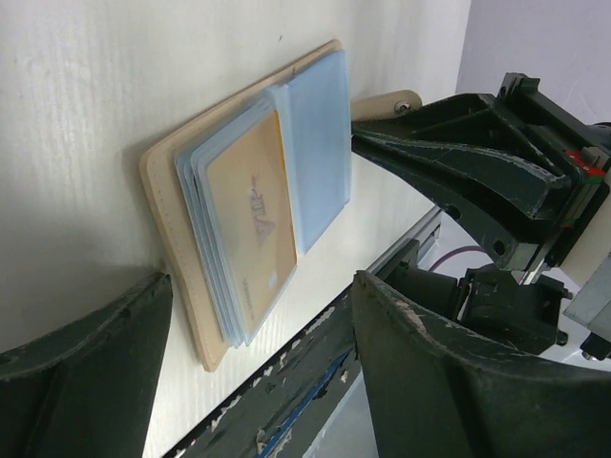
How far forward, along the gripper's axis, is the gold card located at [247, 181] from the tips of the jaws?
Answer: Around 1.4 in.
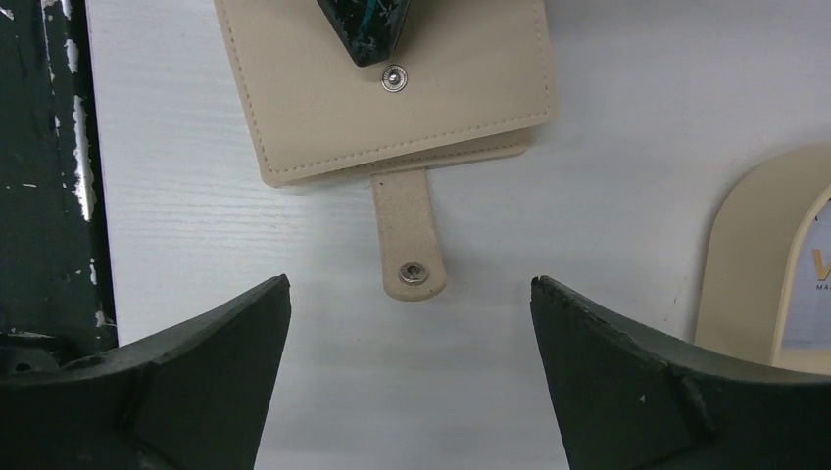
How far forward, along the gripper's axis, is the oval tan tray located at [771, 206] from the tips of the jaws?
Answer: Around 0.6 in.
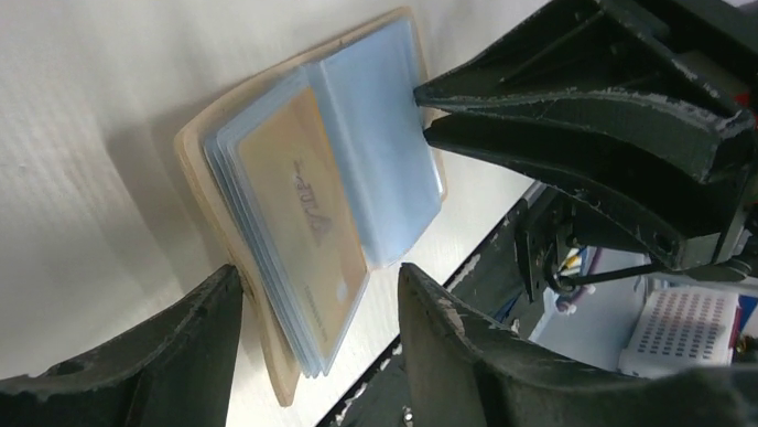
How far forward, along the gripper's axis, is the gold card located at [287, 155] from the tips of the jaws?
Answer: Around 1.4 in.
